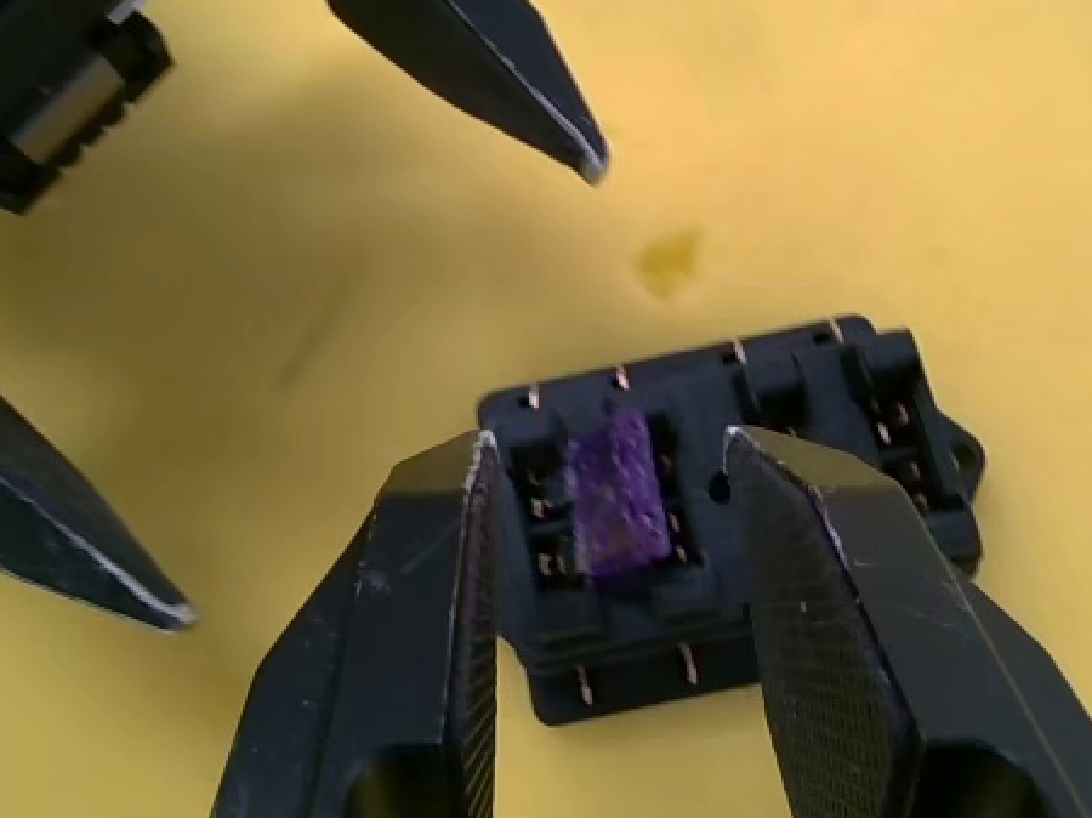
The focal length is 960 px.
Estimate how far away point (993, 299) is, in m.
0.16
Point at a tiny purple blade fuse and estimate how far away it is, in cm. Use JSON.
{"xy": [612, 479], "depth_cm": 13.9}
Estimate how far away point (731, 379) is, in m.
0.14
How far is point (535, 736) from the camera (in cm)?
14.3
